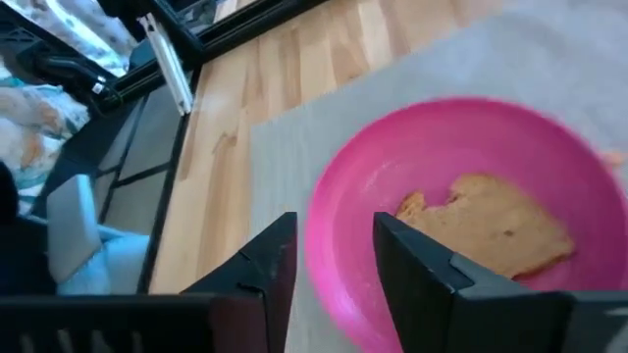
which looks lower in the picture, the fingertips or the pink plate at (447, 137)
the fingertips
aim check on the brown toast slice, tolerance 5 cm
no
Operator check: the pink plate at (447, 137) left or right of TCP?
right
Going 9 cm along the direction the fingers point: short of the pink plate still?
yes
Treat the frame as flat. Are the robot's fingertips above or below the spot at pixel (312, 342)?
above
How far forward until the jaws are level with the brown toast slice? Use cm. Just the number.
8.8
